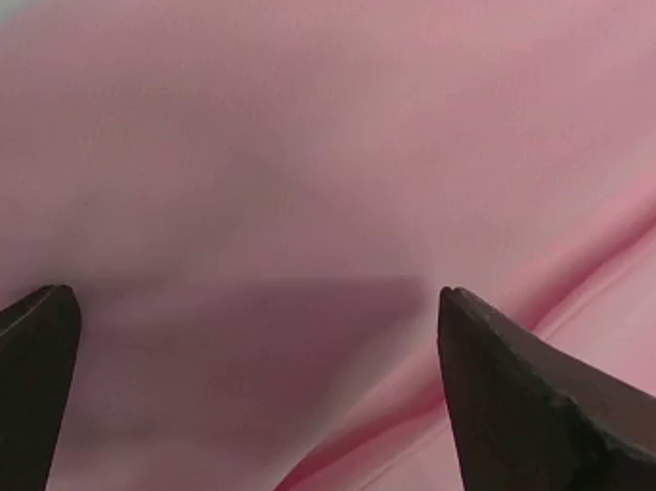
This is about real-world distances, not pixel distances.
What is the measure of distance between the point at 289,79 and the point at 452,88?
38 mm

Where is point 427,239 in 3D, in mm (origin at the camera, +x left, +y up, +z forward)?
(-22, 2, 170)

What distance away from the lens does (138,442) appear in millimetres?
161

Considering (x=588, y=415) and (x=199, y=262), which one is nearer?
(x=588, y=415)

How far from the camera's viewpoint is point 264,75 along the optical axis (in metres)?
0.15

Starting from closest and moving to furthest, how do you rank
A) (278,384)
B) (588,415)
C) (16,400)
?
(588,415) → (16,400) → (278,384)

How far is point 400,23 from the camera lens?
156mm

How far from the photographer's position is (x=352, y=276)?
16.5 cm

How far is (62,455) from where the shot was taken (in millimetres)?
156

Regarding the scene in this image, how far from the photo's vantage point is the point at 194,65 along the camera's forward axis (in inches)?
5.65

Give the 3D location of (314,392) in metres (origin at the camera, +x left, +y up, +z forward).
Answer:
(0.003, -0.033, 0.171)

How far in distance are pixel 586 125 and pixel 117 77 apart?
4.28 inches

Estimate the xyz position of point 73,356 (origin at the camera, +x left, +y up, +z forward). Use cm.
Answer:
(5.0, -2.2, 14.7)

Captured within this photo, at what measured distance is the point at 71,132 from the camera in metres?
0.14

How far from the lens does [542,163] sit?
17.6 cm

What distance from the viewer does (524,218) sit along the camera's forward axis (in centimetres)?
17.8

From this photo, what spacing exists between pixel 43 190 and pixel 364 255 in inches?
2.70

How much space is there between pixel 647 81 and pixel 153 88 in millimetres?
118

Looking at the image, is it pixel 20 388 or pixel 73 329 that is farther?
pixel 73 329

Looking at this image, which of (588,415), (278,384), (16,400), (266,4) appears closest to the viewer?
(588,415)

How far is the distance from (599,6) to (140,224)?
0.12m

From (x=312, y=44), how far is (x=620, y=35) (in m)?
0.08

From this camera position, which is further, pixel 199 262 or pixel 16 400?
pixel 199 262
